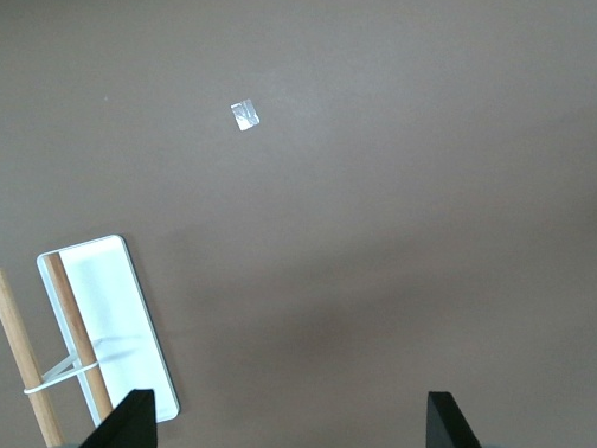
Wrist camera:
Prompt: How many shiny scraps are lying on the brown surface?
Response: Just one

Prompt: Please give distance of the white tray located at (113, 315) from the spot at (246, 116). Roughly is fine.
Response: about 29 cm

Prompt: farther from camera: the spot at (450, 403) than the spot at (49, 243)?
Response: no

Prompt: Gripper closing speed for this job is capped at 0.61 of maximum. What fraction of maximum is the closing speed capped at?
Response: 0.61 of maximum

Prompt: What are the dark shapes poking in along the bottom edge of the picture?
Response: They look like the black fingers of the gripper.

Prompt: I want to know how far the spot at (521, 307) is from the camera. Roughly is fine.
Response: about 54 cm

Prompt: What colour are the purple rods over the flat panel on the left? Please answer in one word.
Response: Tan

